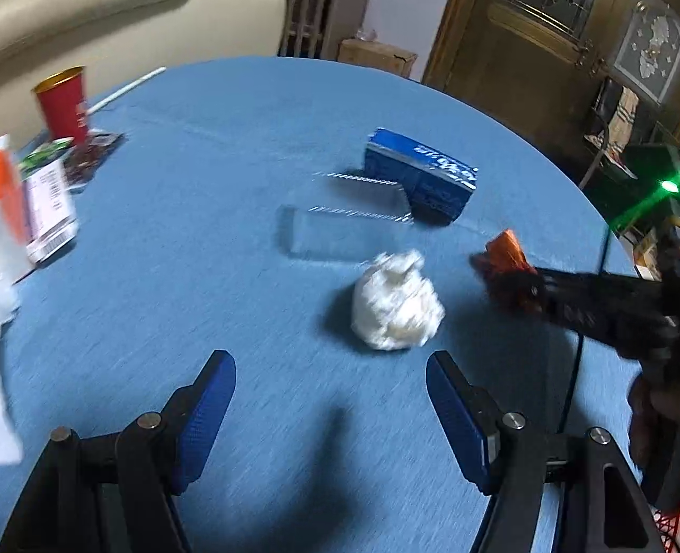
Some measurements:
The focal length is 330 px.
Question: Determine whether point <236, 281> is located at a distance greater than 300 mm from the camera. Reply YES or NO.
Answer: NO

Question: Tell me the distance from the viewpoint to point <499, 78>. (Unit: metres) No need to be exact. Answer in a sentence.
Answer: Measured from the camera, point <499, 78> is 1.88 m away.

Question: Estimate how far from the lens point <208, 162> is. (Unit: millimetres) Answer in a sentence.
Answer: Point <208, 162> sits 265 mm from the camera.

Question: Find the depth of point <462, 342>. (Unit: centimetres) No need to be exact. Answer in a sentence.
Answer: Relative to the camera, point <462, 342> sits at a depth of 20 cm.

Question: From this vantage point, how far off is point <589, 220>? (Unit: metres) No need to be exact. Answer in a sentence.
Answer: Looking through the camera, point <589, 220> is about 0.37 m away.

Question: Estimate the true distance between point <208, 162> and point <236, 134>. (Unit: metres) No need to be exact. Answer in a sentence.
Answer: From point <208, 162> to point <236, 134> it is 0.06 m.

